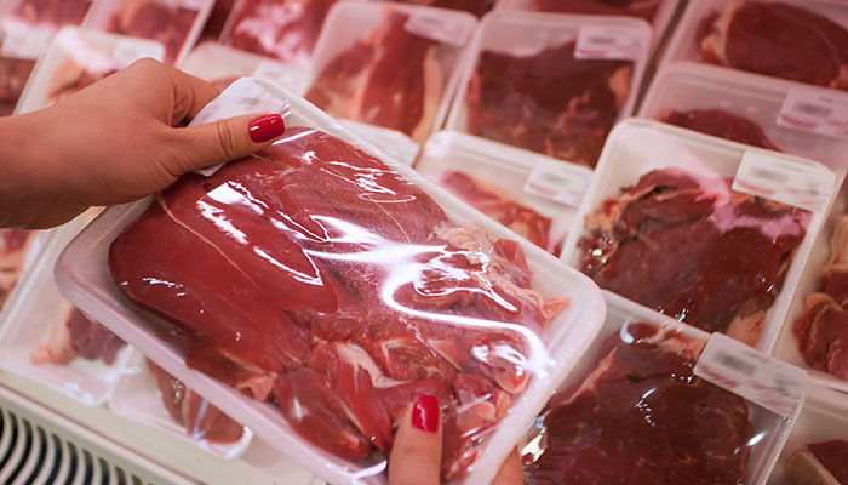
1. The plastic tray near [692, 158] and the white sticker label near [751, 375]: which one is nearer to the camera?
the white sticker label
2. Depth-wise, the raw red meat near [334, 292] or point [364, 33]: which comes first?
the raw red meat near [334, 292]
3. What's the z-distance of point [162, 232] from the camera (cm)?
~41.5 cm
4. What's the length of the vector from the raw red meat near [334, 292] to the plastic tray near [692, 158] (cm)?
~29.4 cm
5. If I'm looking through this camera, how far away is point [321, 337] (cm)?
~39.7 cm
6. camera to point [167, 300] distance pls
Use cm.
~40.4 cm
